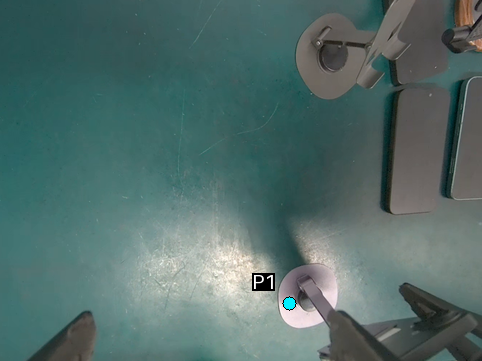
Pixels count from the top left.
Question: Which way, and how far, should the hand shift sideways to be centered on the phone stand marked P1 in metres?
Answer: 0.102 right

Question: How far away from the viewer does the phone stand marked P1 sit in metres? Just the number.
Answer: 0.316

